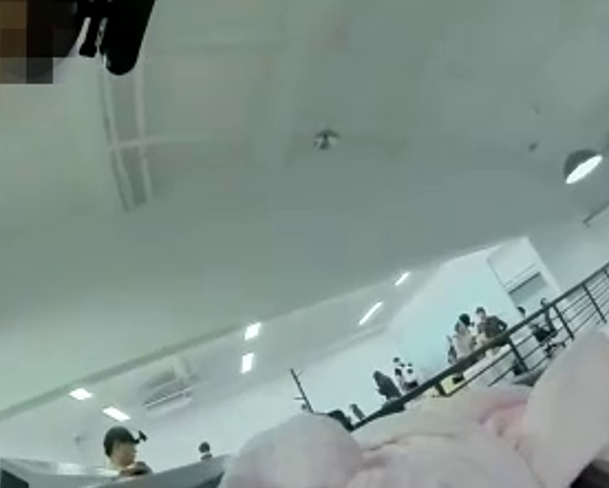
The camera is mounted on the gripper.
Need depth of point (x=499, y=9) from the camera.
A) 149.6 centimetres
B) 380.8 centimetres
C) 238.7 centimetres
C

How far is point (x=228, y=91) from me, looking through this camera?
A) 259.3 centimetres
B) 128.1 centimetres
A

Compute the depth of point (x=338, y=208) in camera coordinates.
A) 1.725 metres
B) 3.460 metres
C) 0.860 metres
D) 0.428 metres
B

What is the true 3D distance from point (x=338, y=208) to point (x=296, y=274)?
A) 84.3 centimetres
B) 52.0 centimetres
A

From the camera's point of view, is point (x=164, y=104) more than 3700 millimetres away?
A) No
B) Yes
A

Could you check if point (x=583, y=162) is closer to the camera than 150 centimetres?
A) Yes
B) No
B

